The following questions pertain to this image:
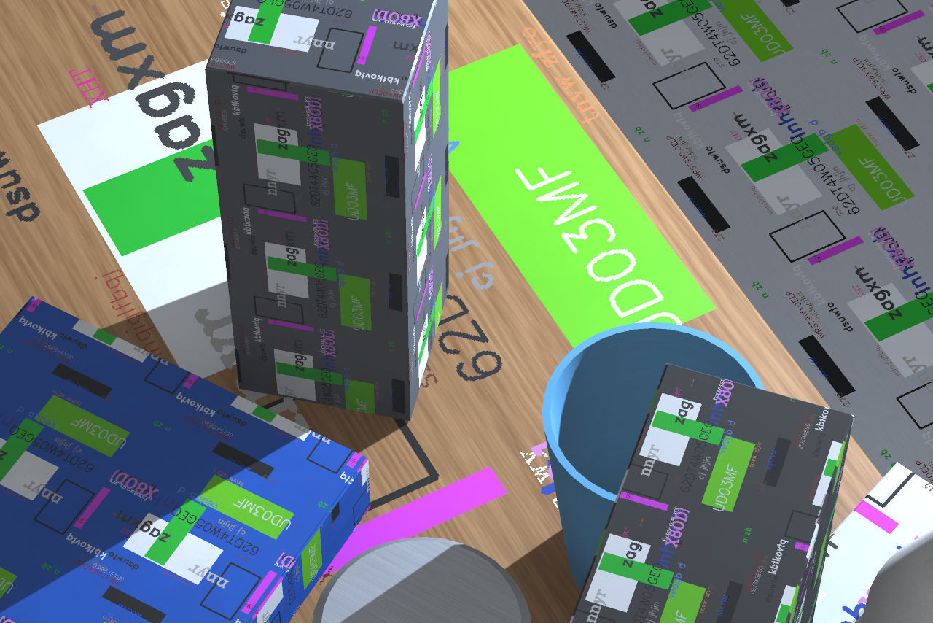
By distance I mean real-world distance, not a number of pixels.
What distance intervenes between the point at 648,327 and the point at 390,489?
5.61 inches

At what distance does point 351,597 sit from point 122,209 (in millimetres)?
249

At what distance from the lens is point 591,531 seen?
1.049 metres

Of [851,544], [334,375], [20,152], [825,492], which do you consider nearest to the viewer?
[825,492]

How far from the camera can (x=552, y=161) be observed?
1.245 m

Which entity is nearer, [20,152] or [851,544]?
[851,544]

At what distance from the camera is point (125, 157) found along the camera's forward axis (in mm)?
1245

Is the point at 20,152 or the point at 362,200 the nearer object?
the point at 362,200

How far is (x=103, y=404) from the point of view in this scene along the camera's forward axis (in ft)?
3.674

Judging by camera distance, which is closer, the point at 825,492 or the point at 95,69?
the point at 825,492

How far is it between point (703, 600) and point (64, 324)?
1.260 ft

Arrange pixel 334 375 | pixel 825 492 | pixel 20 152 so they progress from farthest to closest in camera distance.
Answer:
pixel 20 152
pixel 334 375
pixel 825 492

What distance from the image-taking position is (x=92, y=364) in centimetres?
113.2

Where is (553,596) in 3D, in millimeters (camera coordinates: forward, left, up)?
(1107, -35, -114)

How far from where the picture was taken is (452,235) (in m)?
1.219

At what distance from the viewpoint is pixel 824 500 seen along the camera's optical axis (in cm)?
87.9

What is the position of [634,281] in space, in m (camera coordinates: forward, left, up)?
(1.204, -0.073, 0.013)

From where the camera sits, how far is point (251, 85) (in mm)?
1009

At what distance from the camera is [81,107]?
126.3cm

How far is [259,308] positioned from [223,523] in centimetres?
9.1

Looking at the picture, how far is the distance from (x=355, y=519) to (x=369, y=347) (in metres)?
0.070

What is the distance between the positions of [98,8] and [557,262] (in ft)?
0.857

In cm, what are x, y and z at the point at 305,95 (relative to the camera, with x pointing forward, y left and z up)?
(100.7, 5.9, 7.8)
